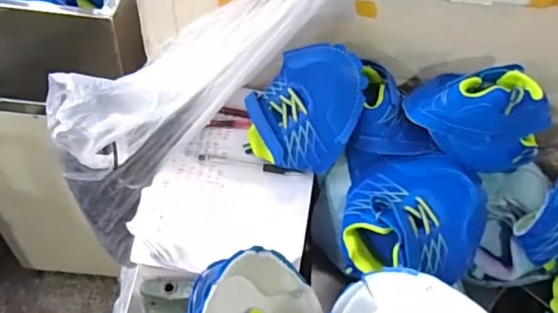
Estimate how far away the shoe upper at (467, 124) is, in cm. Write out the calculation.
Edge pixels: (405, 116), (551, 116)
Actual span ≈ 17.3 cm
Apparent span = 551 - 405 = 146 px
Focal length ≈ 510 px
Distance = focal length · actual span / apparent span = 510 · 17.3 / 146 = 60.4 cm
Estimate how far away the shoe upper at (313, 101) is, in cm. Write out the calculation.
Edge pixels: (315, 44), (316, 174)
Actual span ≈ 16.3 cm
Apparent span = √((316 - 315)² + (174 - 44)²) = 130 px
Distance = focal length · actual span / apparent span = 510 · 16.3 / 130 = 63.9 cm
